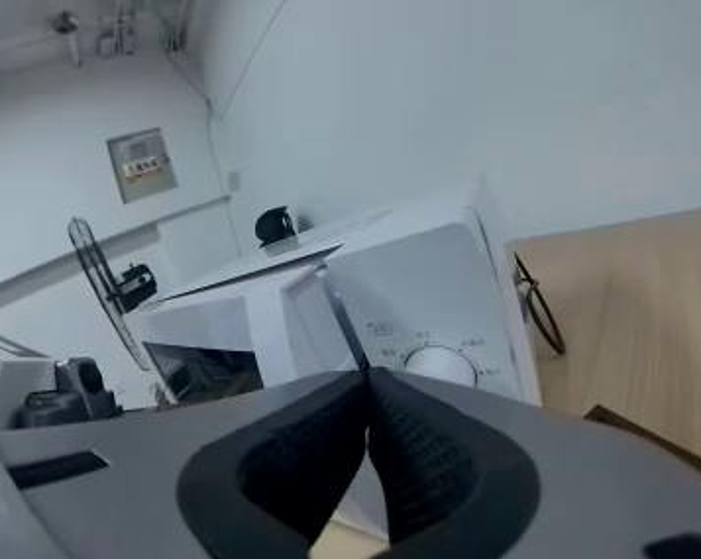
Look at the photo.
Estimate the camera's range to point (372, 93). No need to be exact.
108cm
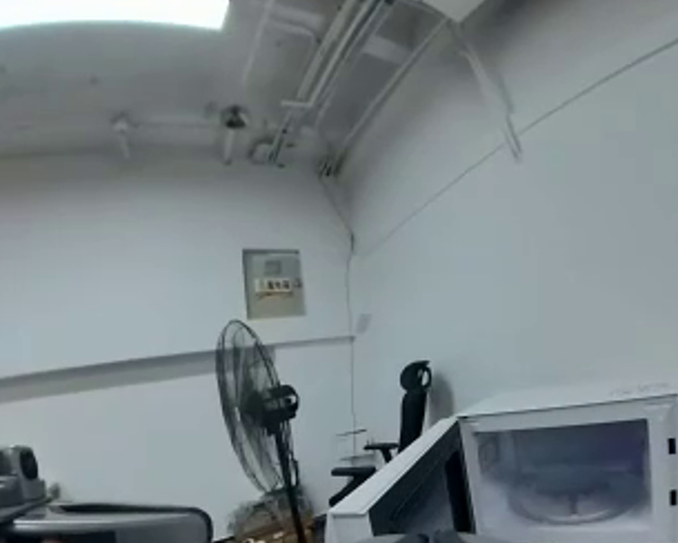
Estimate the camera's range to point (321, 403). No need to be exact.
274cm
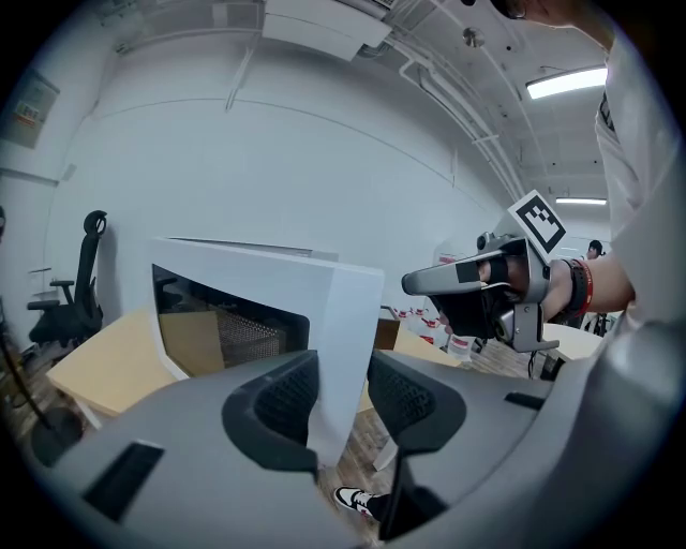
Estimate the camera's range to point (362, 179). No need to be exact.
141cm
